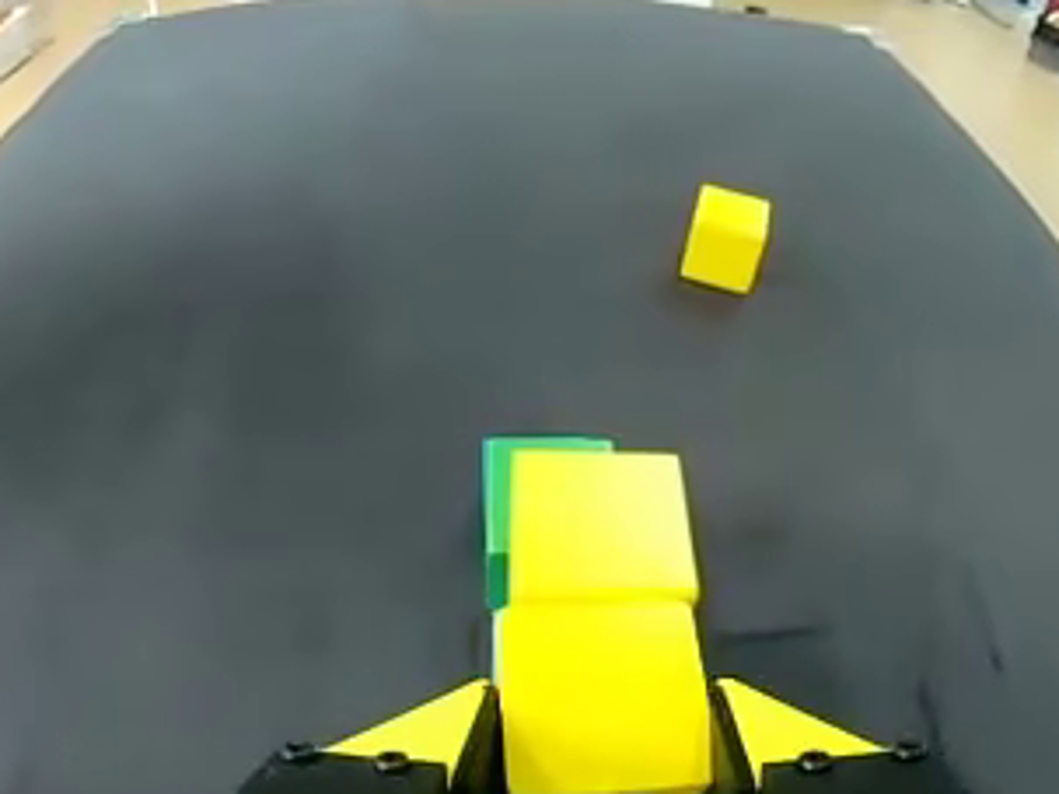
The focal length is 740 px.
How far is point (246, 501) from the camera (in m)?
0.21
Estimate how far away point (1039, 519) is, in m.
0.25
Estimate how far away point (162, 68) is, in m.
0.39
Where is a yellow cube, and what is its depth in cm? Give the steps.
Location: (728, 236)
Opposite edges: (716, 284), (739, 192)
Span in the image = √((739 − 716)² + (284 − 192)²) = 95 px
Real span ≈ 4.0 cm
Distance = focal length × real span / span in the image = 740 × 4.0 / 95 = 31.2 cm
